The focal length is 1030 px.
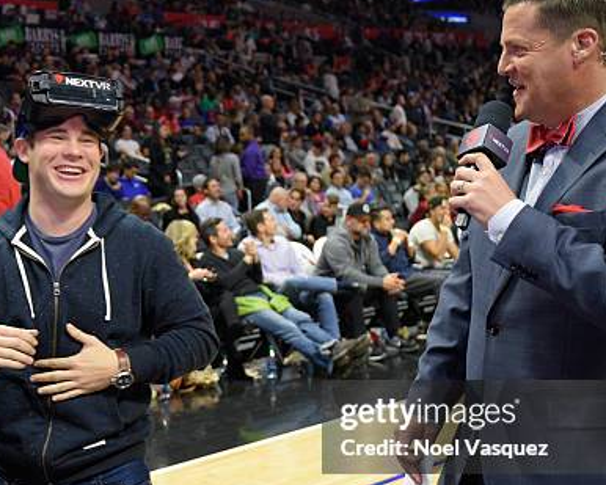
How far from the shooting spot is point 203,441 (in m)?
6.06

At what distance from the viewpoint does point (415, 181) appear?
14.6 meters

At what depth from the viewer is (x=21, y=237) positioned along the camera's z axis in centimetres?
214

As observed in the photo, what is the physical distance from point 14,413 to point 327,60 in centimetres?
2273

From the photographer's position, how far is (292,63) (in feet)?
72.8

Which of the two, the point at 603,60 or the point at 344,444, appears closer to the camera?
the point at 603,60

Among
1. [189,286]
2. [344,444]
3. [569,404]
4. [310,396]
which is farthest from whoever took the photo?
[310,396]

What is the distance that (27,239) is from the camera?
215cm

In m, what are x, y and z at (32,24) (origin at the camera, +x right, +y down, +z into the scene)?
(-4.86, -3.92, 18.38)

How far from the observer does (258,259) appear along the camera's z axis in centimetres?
823

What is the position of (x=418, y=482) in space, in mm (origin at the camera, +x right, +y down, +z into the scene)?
(262, 545, 2322)

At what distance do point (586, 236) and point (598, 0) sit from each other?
1.45ft

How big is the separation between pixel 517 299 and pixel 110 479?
90 cm

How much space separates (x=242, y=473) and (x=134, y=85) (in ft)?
41.6

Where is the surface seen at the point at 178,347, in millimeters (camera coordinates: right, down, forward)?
(-267, 225, 2175)

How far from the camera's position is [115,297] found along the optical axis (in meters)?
2.14

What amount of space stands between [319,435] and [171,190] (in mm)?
6674

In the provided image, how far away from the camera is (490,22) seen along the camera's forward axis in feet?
114

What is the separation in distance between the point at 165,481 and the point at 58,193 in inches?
134

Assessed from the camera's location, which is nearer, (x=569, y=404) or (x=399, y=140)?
(x=569, y=404)

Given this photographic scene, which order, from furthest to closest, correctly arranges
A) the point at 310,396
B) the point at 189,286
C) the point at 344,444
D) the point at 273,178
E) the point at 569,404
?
the point at 273,178
the point at 310,396
the point at 344,444
the point at 189,286
the point at 569,404

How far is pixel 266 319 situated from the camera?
26.3 feet

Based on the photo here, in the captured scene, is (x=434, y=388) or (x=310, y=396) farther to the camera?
(x=310, y=396)
